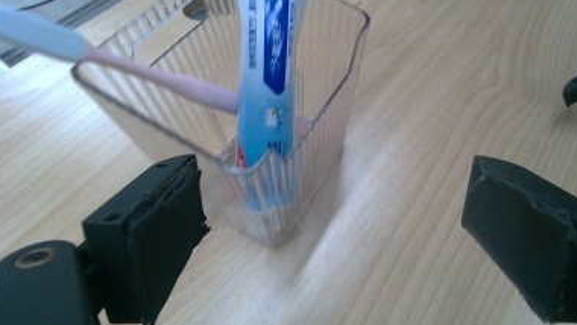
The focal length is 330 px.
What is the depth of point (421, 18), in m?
0.331
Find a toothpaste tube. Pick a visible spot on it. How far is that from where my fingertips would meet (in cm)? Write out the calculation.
Where the fingertips would meet: pixel (342, 183), depth ≈ 11.2 cm
Toothpaste tube: pixel (271, 12), depth ≈ 14.7 cm
Forward = object depth - fingertip depth = 14.7 - 11.2 = 3.5 cm
Right of the fingertips ≈ -2.9 cm
Down from the fingertips ≈ -7.6 cm
Distance = sqrt(forward^2 + right^2 + down^2) = sqrt(3.5^2 + (-2.9)^2 + (-7.6)^2) = 8.9 cm
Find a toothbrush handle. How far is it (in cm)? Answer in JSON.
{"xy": [193, 88], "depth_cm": 18.1}
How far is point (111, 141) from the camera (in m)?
0.260
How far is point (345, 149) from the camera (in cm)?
25.3
